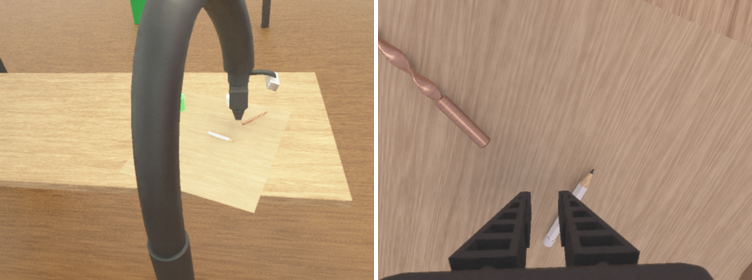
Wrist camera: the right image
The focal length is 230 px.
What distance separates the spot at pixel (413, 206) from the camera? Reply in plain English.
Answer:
Close to 18.0 cm.
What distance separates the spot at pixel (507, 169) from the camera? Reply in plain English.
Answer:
Close to 17.8 cm.
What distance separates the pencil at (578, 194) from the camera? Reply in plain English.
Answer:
Close to 18.5 cm.
